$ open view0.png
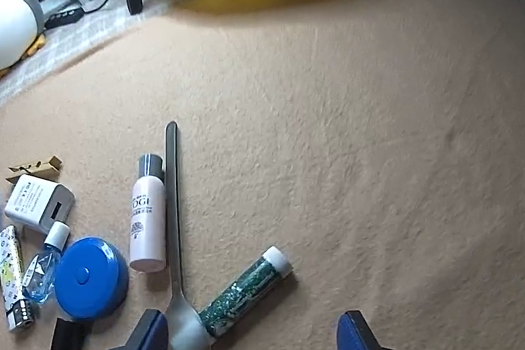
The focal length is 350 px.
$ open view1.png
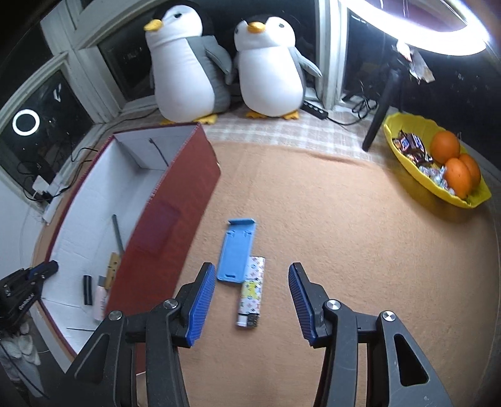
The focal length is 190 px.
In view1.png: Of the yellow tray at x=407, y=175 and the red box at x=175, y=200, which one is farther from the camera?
Comparing the red box at x=175, y=200 with the yellow tray at x=407, y=175, the object at greater depth is the yellow tray.
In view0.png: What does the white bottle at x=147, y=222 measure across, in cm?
The white bottle at x=147, y=222 has a width of 2.0 centimetres.
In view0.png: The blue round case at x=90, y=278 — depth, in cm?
The blue round case at x=90, y=278 sits 18.9 centimetres from the camera.
